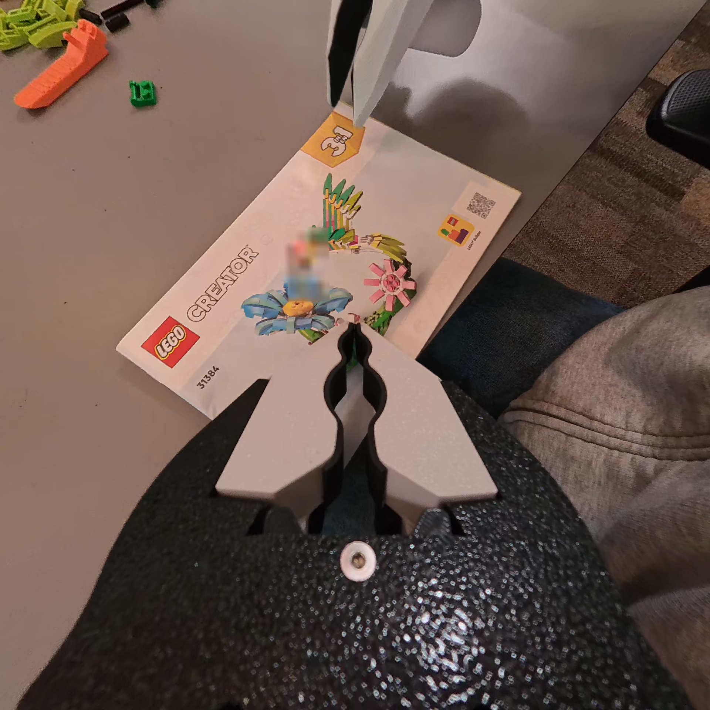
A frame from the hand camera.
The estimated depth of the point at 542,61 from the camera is 20 centimetres.
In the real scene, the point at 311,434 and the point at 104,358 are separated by 14 centimetres, point to point.
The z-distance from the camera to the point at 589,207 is 100 centimetres.
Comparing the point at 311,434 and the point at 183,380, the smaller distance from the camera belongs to the point at 311,434.
